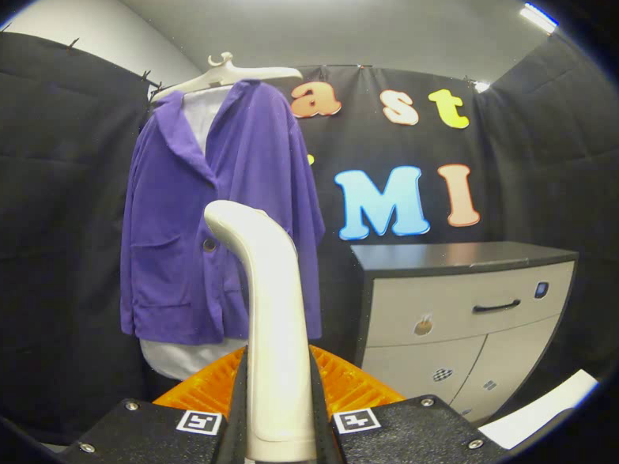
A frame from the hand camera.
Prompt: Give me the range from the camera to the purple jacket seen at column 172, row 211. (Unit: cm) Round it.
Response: It's roughly 42 cm from the lens.

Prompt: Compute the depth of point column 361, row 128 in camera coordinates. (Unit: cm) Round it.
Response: Estimated at 99 cm.

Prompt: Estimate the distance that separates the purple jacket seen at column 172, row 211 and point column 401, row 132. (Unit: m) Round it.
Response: Estimated: 0.95 m.

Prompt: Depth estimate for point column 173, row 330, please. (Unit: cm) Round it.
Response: Looks like 40 cm.

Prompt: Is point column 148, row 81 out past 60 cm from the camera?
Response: Yep.

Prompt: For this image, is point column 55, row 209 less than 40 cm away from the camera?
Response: Nope.

